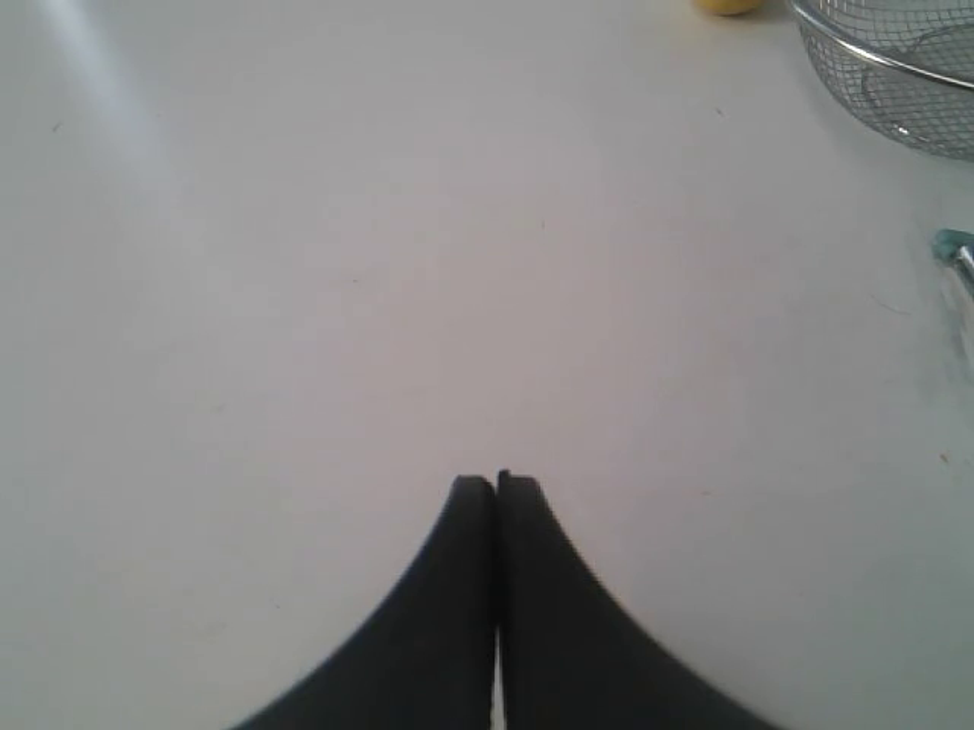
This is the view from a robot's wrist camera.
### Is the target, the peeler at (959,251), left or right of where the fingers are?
right

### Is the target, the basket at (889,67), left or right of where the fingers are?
right

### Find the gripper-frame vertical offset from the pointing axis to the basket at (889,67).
up: 0.065 m

